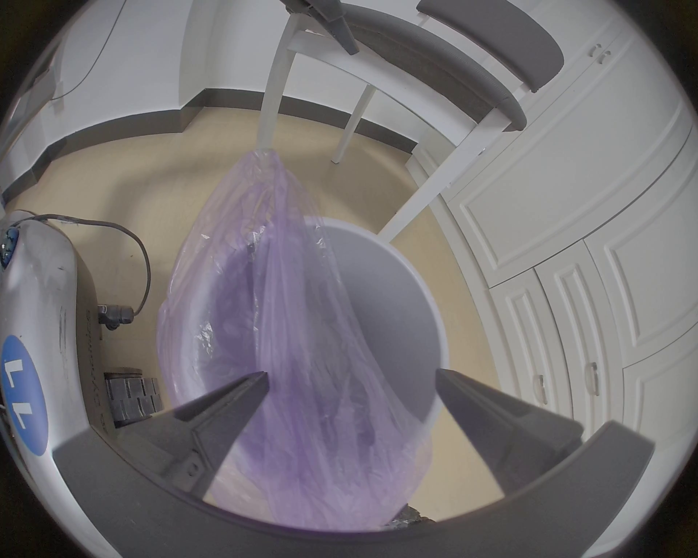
- How far does the surface at x=460, y=408 lie from the point of view of this shot?
- The camera is 2.6 inches from the surface at x=460, y=408.
- How far away does the surface at x=442, y=292 sit from the point where this was shot?
- 23.5 inches, roughly.
- What's the distance to the surface at x=469, y=262 from the camera position?
- It's roughly 26.4 inches from the lens.
- Along the camera's depth axis, how much farther is the surface at x=395, y=164 than the surface at x=189, y=185?
- Roughly 20.9 inches.
- If I'm looking through this camera, how far away is the surface at x=479, y=248?
- It's about 24.6 inches away.
- Work out how far the surface at x=276, y=140 is from the camera's viewpoint.
- It's about 23.4 inches away.
